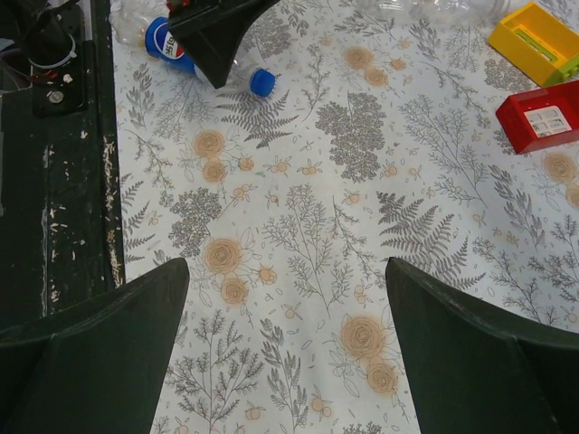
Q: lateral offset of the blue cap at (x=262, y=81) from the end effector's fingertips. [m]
left 0.032
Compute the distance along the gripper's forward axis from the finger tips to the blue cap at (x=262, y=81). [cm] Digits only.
31.8
